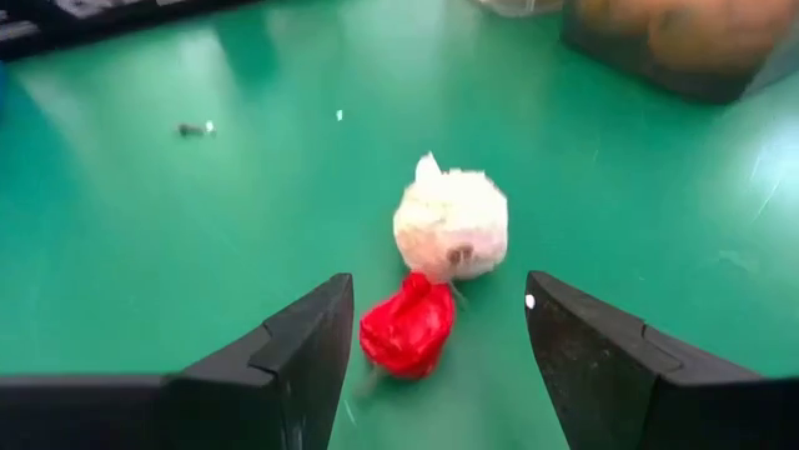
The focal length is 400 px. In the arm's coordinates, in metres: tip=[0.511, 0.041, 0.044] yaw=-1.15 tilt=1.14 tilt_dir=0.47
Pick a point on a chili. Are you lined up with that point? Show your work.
Chili: at (408, 328)
Going straight down, the gripper lands at: (442, 344)
Error right in the image ≈ -0.010 m
Error up in the image ≈ 0.004 m
Image right, in the arm's axes = (cos(yaw), sin(yaw)) = (cos(-1.15), sin(-1.15)) = (0.408, -0.913)
Image up, in the arm's axes = (-sin(yaw), cos(yaw)) = (0.913, 0.408)
Move = error right · image right + error up · image up = -0.010 · (0.408, -0.913) + 0.004 · (0.913, 0.408) = (0.000, 0.011) m
Goal = tip + move = (0.511, 0.041) + (0.000, 0.011) = (0.511, 0.052) m
Distance to move = √(0.000² + 0.011²) = 0.011 m
Lined up (within 0.02 m)? 0.011 < 0.02, so yes
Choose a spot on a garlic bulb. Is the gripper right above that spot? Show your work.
Garlic bulb: at (451, 224)
Going straight down, the gripper lands at: (442, 344)
Error right in the image ≈ 0.006 m
Error up in the image ≈ 0.037 m
Image right, in the arm's axes = (cos(yaw), sin(yaw)) = (cos(-1.15), sin(-1.15)) = (0.408, -0.913)
Image up, in the arm's axes = (-sin(yaw), cos(yaw)) = (0.913, 0.408)
Move = error right · image right + error up · image up = 0.006 · (0.408, -0.913) + 0.037 · (0.913, 0.408) = (0.036, 0.010) m
Goal = tip + move = (0.511, 0.041) + (0.036, 0.010) = (0.547, 0.051) m
Distance to move = √(0.036² + 0.010²) = 0.037 m
Lined up (within 0.02 m)? 0.037 ≥ 0.02, so no
